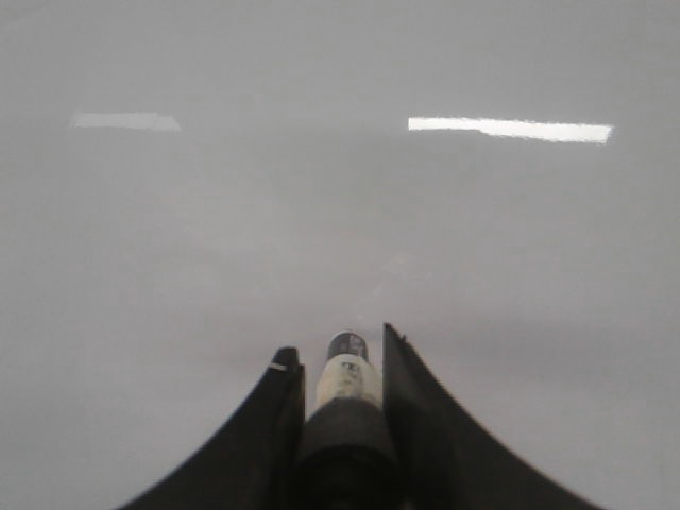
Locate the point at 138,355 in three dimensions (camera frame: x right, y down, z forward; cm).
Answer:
(-9.0, 5.1, 23.9)

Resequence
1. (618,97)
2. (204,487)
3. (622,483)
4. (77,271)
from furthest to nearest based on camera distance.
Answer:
(77,271), (622,483), (618,97), (204,487)

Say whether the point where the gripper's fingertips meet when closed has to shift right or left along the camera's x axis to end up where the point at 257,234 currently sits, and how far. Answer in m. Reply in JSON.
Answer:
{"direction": "left", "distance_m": 0.036}

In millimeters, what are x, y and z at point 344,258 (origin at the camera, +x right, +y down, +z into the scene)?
(3, 7, 214)

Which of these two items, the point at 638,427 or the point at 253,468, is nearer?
the point at 253,468

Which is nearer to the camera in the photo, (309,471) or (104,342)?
(309,471)

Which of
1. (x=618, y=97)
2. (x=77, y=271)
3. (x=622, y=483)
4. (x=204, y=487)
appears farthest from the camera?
(x=77, y=271)

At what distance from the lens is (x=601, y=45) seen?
0.605 feet

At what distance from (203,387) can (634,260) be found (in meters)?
0.18

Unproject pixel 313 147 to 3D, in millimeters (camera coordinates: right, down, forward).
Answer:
(-9, -38, 209)

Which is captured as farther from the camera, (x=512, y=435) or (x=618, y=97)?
(x=512, y=435)

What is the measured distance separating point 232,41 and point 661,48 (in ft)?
0.51

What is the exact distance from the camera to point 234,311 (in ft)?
0.74

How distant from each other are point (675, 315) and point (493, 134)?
94mm

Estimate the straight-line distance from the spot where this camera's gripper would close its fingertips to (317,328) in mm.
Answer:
106

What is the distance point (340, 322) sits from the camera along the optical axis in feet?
0.72

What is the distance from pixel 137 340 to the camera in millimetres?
238

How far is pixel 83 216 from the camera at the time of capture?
0.23 metres

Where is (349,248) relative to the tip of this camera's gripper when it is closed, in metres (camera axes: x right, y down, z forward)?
(0.002, -0.030, 0.096)

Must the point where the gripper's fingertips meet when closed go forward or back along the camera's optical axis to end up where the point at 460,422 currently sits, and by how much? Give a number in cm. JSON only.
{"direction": "back", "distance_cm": 3.7}

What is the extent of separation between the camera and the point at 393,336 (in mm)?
124

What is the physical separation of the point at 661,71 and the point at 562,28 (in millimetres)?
37

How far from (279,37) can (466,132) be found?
0.08 meters

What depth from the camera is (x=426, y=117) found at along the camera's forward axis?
19.9cm

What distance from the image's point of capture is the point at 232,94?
21.1 cm

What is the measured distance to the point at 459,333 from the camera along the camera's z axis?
0.21 metres

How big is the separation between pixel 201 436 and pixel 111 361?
54mm
